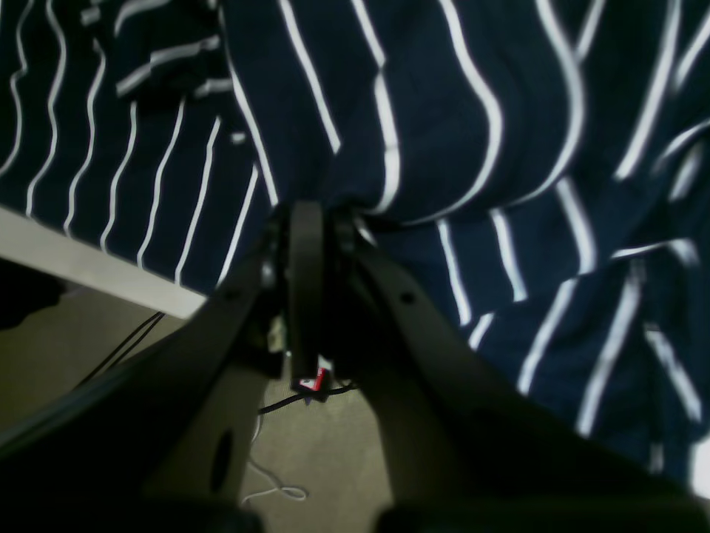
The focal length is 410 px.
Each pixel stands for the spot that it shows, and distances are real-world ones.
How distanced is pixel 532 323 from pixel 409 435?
0.147 metres

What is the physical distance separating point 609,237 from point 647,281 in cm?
3.0

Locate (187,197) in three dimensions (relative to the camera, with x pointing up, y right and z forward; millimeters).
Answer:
(39, -95, 221)

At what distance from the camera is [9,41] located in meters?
0.218

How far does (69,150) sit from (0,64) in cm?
6.9

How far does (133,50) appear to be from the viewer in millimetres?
193

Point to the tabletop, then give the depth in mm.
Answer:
(12, 237), 257 mm

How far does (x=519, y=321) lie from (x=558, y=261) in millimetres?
34

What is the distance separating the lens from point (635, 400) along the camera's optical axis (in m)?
0.200

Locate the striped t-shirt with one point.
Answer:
(434, 110)

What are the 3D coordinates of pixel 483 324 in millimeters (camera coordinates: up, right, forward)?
(-28, 62, 204)

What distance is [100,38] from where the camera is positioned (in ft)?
0.678

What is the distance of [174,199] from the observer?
0.729ft

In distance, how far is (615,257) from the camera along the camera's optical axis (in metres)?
0.188

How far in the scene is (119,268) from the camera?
0.244 meters

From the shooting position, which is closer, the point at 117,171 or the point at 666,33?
the point at 666,33

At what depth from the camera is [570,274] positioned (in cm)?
18.6
